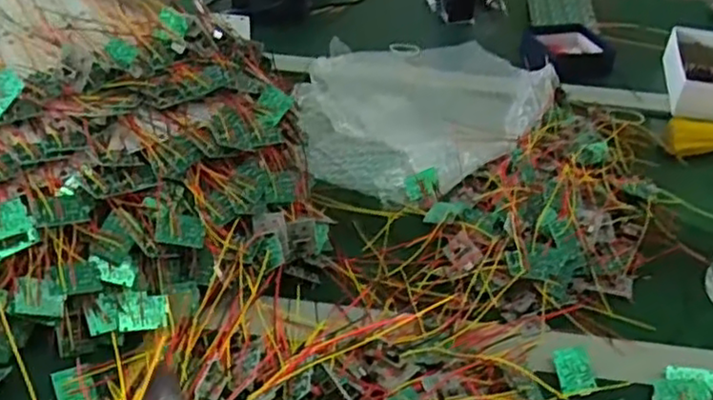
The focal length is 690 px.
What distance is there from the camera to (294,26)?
107.4cm

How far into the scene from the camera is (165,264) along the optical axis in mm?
534

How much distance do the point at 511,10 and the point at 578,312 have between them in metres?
0.66

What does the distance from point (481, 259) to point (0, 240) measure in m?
0.38

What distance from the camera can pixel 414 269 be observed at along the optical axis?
0.62 metres

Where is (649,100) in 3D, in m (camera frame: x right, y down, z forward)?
(0.386, -0.131, 0.907)

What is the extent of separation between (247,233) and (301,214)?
0.271 ft

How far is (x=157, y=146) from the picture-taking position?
1.764 ft

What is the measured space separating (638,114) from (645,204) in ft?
0.67

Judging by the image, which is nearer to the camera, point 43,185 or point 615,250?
point 43,185

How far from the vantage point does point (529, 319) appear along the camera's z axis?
571mm

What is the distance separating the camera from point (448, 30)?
107.4 cm

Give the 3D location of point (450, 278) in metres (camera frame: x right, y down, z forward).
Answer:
(0.082, 0.069, 0.601)

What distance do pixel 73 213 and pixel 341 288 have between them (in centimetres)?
22.2

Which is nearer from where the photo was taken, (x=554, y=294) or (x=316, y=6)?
(x=554, y=294)

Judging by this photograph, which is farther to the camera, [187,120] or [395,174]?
[395,174]

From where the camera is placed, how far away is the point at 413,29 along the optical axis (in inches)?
42.96

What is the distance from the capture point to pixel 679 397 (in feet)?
1.67

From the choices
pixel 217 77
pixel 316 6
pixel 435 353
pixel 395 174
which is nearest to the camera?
pixel 435 353

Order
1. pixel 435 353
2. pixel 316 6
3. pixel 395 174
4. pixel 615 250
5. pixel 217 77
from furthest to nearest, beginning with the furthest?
pixel 316 6 → pixel 395 174 → pixel 615 250 → pixel 217 77 → pixel 435 353

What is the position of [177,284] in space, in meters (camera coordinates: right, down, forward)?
(-0.141, 0.066, 0.543)

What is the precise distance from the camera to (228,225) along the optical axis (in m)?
0.54

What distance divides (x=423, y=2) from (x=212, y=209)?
2.392ft
